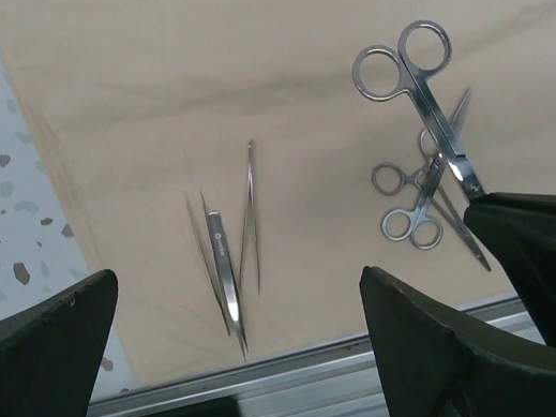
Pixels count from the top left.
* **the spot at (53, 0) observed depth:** 29.4 cm
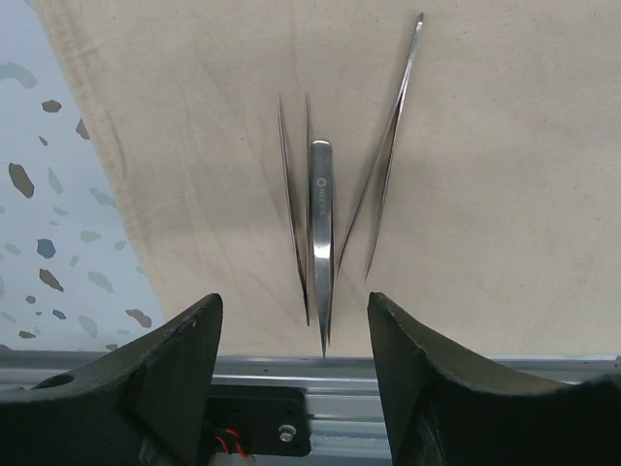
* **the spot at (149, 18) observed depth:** 16.2 cm
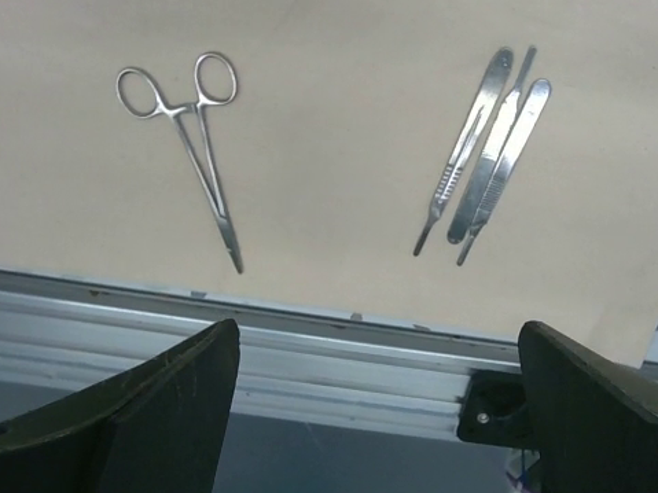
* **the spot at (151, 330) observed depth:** 41.4 cm
